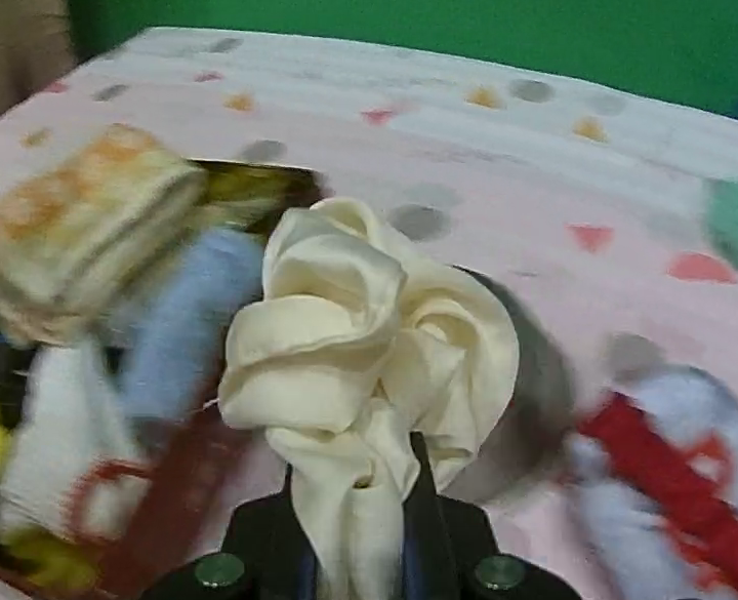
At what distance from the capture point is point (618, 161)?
0.380 metres

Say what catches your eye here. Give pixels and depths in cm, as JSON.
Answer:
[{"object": "cream scrunchie", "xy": [367, 342], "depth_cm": 10.1}, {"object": "red-and-white scrunchie", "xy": [686, 483], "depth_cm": 19.7}]

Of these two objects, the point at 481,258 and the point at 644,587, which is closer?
the point at 644,587

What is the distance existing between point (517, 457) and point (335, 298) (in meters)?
0.152

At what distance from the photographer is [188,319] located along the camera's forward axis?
0.250 m

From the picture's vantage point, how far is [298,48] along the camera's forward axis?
1.817 ft

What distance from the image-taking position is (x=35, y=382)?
0.237 m

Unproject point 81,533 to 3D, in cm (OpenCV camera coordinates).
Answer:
(-10.4, 8.6, 20.1)

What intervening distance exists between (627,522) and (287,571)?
162 millimetres

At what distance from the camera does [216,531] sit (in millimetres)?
234

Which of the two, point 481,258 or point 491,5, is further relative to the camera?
point 491,5

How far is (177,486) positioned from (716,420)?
0.199m

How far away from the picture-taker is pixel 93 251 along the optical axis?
0.263 meters

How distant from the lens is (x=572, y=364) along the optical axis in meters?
0.274

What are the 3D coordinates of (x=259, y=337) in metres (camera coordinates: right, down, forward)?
(-0.018, 0.006, 0.102)

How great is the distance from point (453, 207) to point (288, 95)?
20.3 cm

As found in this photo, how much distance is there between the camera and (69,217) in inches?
10.39

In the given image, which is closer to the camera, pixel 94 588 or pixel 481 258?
pixel 94 588
